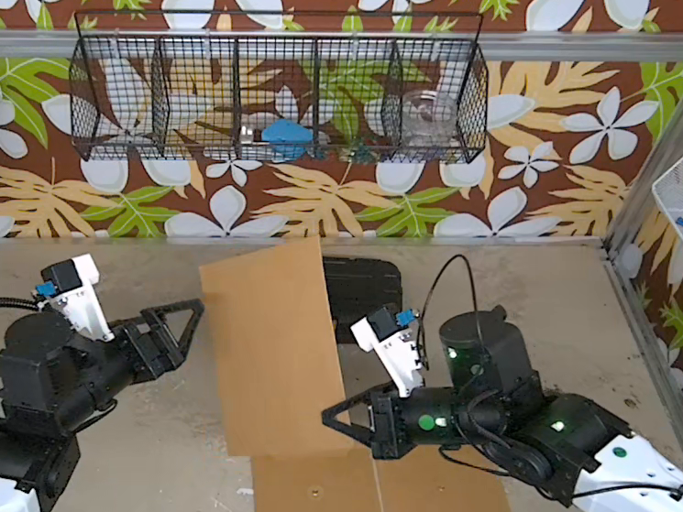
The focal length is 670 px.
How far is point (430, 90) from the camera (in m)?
0.966
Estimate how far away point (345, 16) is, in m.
0.937
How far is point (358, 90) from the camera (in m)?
0.991
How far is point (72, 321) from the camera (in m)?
0.675
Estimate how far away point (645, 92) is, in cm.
103.5
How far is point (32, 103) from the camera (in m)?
1.048
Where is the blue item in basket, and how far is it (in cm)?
(291, 139), 95.5 cm
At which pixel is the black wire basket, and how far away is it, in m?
(161, 85), 0.986 m
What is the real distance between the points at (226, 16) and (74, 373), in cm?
57.9
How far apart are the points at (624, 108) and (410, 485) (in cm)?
68.1
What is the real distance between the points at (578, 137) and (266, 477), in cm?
74.6
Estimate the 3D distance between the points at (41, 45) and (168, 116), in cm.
19.8
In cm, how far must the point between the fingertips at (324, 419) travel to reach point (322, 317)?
11.2
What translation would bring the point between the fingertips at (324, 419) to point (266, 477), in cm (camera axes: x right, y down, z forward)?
-6.2, 11.8, 21.4
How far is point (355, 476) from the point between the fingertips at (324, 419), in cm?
25.5
